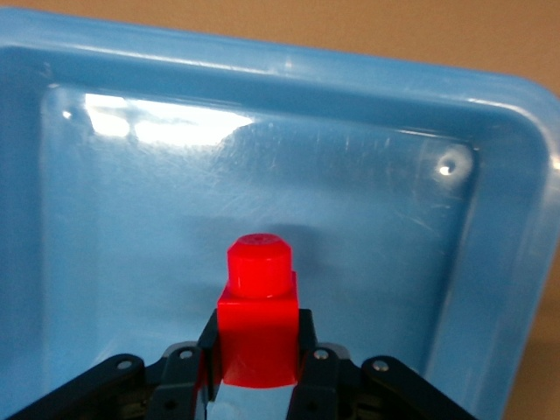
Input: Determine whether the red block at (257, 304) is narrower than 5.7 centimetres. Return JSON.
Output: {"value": true}
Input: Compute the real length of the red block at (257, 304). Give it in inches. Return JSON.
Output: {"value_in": 2.4}
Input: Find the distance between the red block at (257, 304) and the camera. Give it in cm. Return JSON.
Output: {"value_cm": 13.0}
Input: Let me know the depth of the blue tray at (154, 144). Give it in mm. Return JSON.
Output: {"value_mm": 161}
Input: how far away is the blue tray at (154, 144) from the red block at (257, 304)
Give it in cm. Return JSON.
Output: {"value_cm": 9.1}
